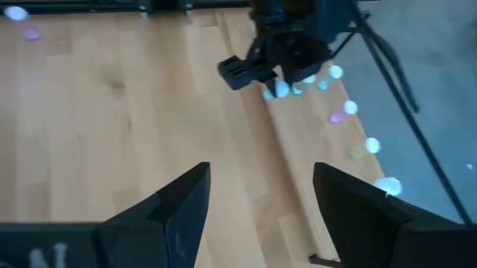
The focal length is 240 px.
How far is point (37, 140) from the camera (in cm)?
42.9
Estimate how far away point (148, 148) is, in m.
0.46
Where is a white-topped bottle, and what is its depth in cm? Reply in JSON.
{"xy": [335, 71], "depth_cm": 48.8}
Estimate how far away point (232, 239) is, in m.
0.43
